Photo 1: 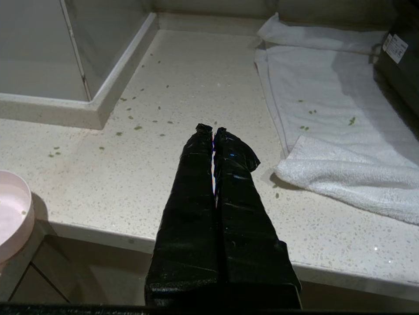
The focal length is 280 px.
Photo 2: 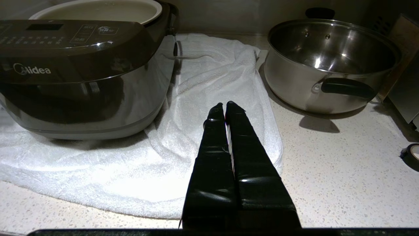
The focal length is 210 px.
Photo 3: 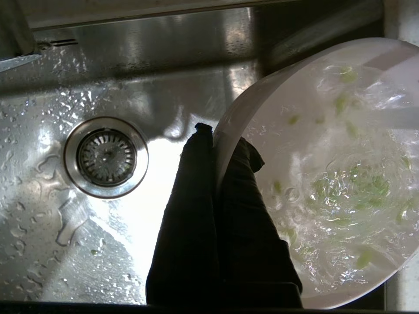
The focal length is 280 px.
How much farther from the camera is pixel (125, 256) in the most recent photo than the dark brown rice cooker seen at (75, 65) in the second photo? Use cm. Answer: 16.1cm
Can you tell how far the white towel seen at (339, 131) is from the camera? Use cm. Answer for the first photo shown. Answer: 49.1cm
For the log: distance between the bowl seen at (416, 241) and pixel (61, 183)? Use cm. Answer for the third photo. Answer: 37.7cm
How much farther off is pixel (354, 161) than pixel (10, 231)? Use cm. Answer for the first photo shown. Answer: 10.4cm
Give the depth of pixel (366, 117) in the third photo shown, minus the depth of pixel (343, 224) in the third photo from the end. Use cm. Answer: -21.4cm
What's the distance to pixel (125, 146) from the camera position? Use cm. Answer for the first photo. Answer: 44.0cm
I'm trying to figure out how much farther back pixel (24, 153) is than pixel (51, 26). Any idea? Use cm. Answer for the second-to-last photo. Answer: 9.3cm
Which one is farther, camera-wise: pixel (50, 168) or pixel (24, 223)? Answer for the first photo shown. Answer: pixel (50, 168)
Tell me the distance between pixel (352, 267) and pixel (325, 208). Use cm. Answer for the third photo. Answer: 3.4cm
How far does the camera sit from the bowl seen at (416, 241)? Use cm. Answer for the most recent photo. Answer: 15.8cm
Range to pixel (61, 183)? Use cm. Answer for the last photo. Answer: 37.3cm
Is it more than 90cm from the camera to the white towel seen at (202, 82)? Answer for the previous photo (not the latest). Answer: no
